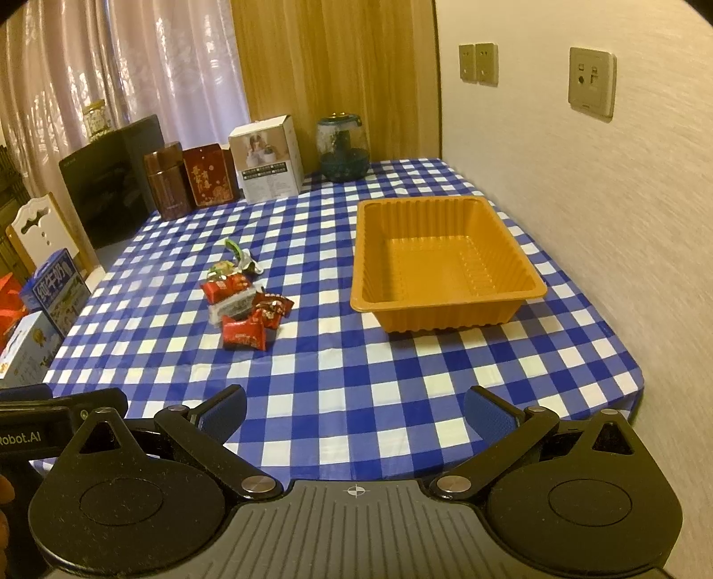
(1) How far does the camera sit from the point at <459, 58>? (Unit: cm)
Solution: I'd estimate 57.2cm.
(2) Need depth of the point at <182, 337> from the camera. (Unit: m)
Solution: The camera is 0.429m from the point at <182, 337>.
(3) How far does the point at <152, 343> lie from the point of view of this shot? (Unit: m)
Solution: The depth is 0.424m.
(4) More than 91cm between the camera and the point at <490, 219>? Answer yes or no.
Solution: No
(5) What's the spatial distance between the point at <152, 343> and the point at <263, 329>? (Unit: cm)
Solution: roughly 18.9cm
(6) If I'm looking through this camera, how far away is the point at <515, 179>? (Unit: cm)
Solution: Maybe 53.0cm.
